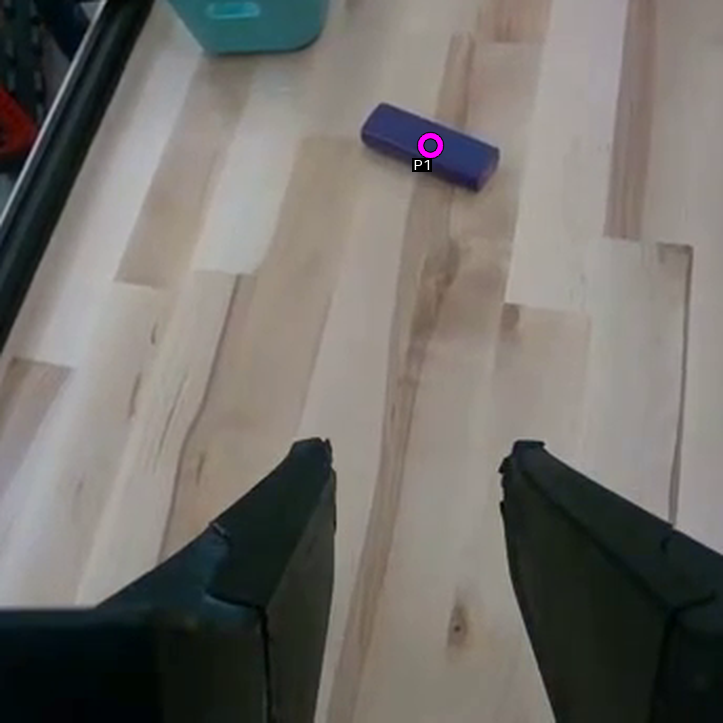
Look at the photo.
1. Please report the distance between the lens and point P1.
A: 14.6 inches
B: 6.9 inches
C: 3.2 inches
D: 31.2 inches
A
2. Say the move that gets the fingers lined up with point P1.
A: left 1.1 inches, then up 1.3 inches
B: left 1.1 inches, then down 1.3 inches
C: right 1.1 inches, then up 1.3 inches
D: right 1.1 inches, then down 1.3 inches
C
